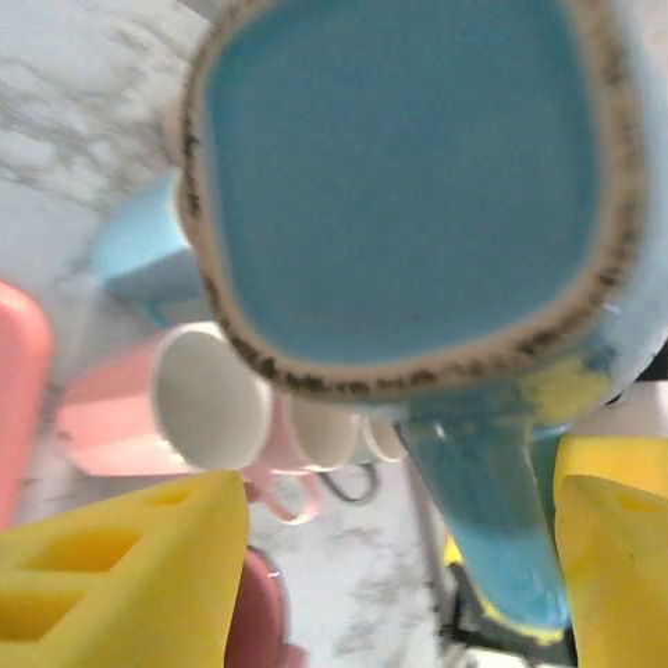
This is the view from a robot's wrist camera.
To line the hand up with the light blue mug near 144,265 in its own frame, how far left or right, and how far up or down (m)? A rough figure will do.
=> left by 0.16 / down by 0.05
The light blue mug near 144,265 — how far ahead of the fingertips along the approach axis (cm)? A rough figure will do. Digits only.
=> 23
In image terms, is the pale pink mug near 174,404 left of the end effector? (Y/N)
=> Y
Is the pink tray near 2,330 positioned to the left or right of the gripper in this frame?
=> left
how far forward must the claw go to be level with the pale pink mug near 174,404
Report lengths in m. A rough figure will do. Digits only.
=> 0.18
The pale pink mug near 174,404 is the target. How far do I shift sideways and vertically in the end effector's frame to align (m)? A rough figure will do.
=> left by 0.13 / down by 0.12
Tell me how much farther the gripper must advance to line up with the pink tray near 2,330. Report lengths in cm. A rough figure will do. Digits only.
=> 19
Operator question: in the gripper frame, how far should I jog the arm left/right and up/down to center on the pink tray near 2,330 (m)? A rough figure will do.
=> left by 0.23 / down by 0.08
